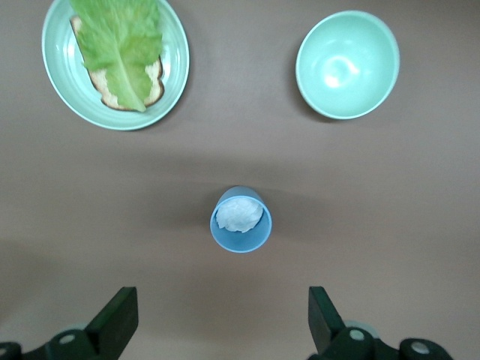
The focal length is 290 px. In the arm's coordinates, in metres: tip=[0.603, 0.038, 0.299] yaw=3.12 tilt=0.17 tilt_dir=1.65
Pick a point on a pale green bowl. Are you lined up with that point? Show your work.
Pale green bowl: at (347, 67)
Going straight down, the gripper lands at: (232, 172)
Gap right in the picture ≈ 0.172 m
Gap up in the picture ≈ 0.154 m
Picture right, in the arm's axes = (cos(yaw), sin(yaw)) = (cos(3.12), sin(3.12)) = (-1.000, 0.022)
Picture up, in the arm's axes = (-sin(yaw), cos(yaw)) = (-0.022, -1.000)
Move = gap right * picture right + gap up * picture up = 0.172 * (-1.000, 0.022) + 0.154 * (-0.022, -1.000) = (-0.175, -0.150) m
Target = tip + move = (0.603, 0.038) + (-0.175, -0.150) = (0.428, -0.112) m
Distance to move = sqrt((-0.175)^2 + (-0.150)^2) = 0.230 m
Lined up (within 0.02 m)? 0.230 >= 0.02, so no
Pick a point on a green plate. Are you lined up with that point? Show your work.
Green plate: at (67, 73)
Going straight down, the gripper lands at: (232, 172)
Gap right in the picture ≈ -0.229 m
Gap up in the picture ≈ 0.154 m
Picture right, in the arm's axes = (cos(yaw), sin(yaw)) = (cos(3.12), sin(3.12)) = (-1.000, 0.022)
Picture up, in the arm's axes = (-sin(yaw), cos(yaw)) = (-0.022, -1.000)
Move = gap right * picture right + gap up * picture up = -0.229 * (-1.000, 0.022) + 0.154 * (-0.022, -1.000) = (0.226, -0.159) m
Target = tip + move = (0.603, 0.038) + (0.226, -0.159) = (0.829, -0.121) m
Distance to move = sqrt(0.226^2 + (-0.159)^2) = 0.276 m
Lined up (within 0.02 m)? 0.276 >= 0.02, so no
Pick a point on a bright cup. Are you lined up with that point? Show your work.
Bright cup: at (235, 241)
Going straight down, the gripper lands at: (232, 172)
Gap right in the picture ≈ 0.004 m
Gap up in the picture ≈ -0.084 m
Picture right, in the arm's axes = (cos(yaw), sin(yaw)) = (cos(3.12), sin(3.12)) = (-1.000, 0.022)
Picture up, in the arm's axes = (-sin(yaw), cos(yaw)) = (-0.022, -1.000)
Move = gap right * picture right + gap up * picture up = 0.004 * (-1.000, 0.022) + (-0.084) * (-0.022, -1.000) = (-0.002, 0.084) m
Target = tip + move = (0.603, 0.038) + (-0.002, 0.084) = (0.601, 0.122) m
Distance to move = sqrt((-0.002)^2 + 0.084^2) = 0.084 m
Lined up (within 0.02 m)? 0.084 >= 0.02, so no
